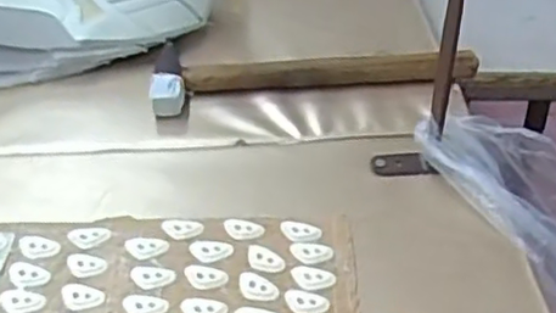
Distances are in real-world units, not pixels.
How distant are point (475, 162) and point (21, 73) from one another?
350 millimetres

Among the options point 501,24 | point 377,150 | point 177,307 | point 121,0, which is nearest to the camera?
point 177,307

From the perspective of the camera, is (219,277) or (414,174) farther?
(414,174)

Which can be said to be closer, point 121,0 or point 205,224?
point 205,224

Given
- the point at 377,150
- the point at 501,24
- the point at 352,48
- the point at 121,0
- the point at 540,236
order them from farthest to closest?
1. the point at 501,24
2. the point at 352,48
3. the point at 121,0
4. the point at 377,150
5. the point at 540,236

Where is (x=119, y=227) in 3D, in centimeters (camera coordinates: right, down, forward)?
(-9.8, 4.4, 49.8)

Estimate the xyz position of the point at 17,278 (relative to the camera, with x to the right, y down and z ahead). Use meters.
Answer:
(-0.151, 0.070, 0.465)

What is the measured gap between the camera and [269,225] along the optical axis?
501 mm

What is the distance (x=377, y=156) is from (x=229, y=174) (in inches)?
4.15

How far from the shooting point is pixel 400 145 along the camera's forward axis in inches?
22.17

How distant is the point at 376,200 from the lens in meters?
0.52

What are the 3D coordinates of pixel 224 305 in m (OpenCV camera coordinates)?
(-0.030, 0.084, 0.452)

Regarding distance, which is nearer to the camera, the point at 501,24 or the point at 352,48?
the point at 352,48

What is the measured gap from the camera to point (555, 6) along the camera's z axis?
1.17 m

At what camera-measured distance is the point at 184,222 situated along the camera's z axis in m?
0.50

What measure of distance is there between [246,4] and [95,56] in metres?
0.14

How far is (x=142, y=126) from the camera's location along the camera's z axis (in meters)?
0.59

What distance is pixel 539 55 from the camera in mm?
1167

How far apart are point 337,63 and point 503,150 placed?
0.14 metres

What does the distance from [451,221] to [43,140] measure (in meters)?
0.29

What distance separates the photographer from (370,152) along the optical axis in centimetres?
55.9

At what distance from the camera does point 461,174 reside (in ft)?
1.69

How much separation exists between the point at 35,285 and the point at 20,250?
0.103 ft
